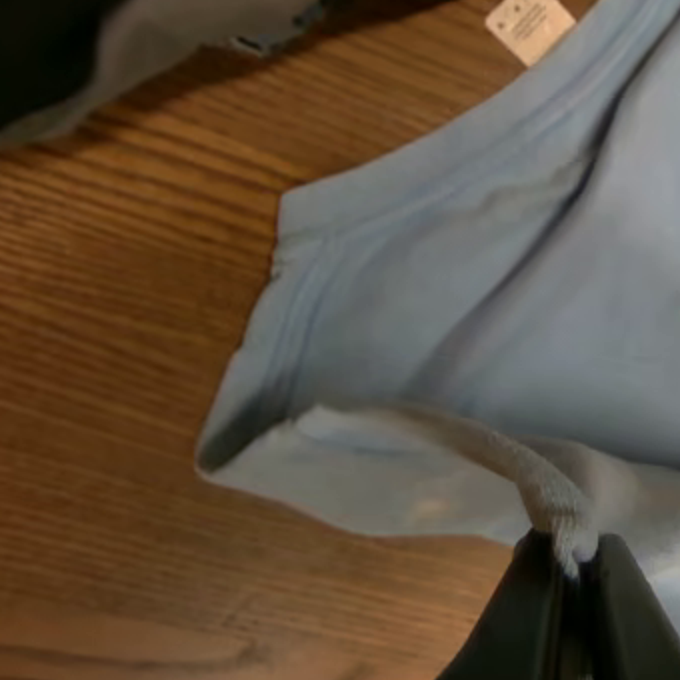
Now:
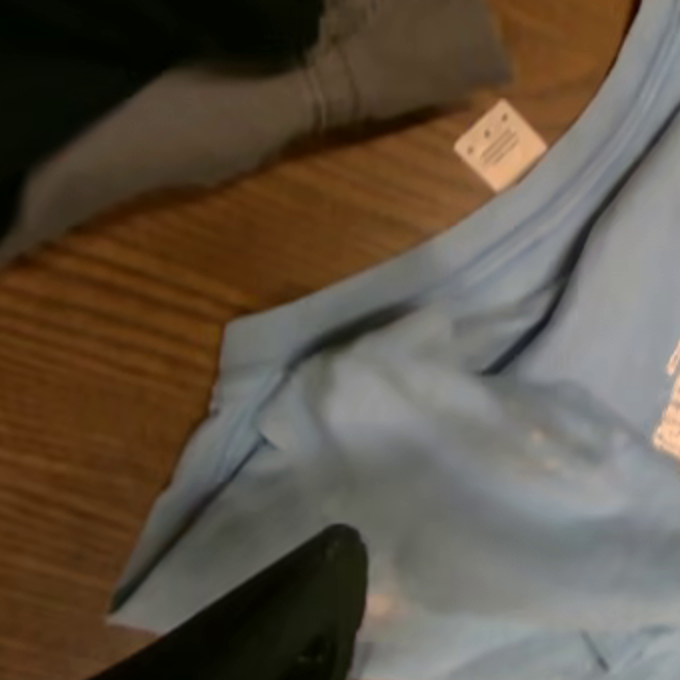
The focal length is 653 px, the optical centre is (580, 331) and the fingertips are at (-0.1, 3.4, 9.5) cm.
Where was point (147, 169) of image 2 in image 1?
[206, 17]
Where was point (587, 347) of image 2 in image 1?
[620, 216]
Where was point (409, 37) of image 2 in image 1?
out of view
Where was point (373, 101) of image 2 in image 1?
out of view
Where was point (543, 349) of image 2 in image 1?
[580, 218]
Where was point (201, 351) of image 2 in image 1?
[259, 219]
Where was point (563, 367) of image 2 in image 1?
[599, 235]
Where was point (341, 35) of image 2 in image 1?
out of view
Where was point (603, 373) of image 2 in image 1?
[635, 242]
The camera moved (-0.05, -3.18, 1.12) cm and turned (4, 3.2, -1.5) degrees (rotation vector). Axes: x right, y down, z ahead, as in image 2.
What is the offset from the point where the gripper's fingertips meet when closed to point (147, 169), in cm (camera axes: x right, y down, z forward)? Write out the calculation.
In image 1: (206, 17)
Lens distortion: small
Without the rotation = (206, 17) rotated by (-4, -3.2, 1.5) degrees = (177, 52)
Disparity in y = 52 − 169 = -117 px
Pixels from centre = 52 − 331 = -279 px
Depth = (focal length × move down − pixels from centre × move ahead) / disparity = (653 × (-3.18) − (-279) × 1.12) / (-117) = (-2076.54 − (-312.48)) / (-117) = -1764.06 / (-117) = 15.1 cm
Right of the camera ≈ -10.2 cm
Down from the camera ≈ -3.8 cm
From the fingertips = (right, down, depth) − fingertips = (-10.2, -3.8, 15.1) − (-0.1, 3.4, 9.5) = (-10.1, -7.2, 5.6) cm
If I closed now, would that point be between the fingertips? no
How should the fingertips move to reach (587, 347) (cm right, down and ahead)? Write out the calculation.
In image 1: (620, 216)
Lens distortion: small
Without the rotation = (620, 216) rotated by (-4, -3.2, 1.5) degrees = (586, 263)
Disparity in y = 263 − 347 = -84 px
Pixels from centre = 263 − 331 = -68 px
Depth = (focal length × move down − pixels from centre × move ahead) / disparity = (653 × (-3.18) − (-68) × 1.12) / (-84) = (-2076.54 − (-76.16)) / (-84) = -2000.38 / (-84) = 23.8 cm
Right of the camera = (x − centre x) × depth / focal length = (587 − 580) × 23.8 / 653 = 0.3 cm
Down from the camera = (y − centre y) × depth / focal length = (347 − 331) × 23.8 / 653 = 0.6 cm
From the fingertips = (right, down, depth) − fingertips = (0.3, 0.6, 23.8) − (-0.1, 3.4, 9.5) = (0.4, -2.8, 14.3) cm
If I closed now, would that point be between the fingertips? no
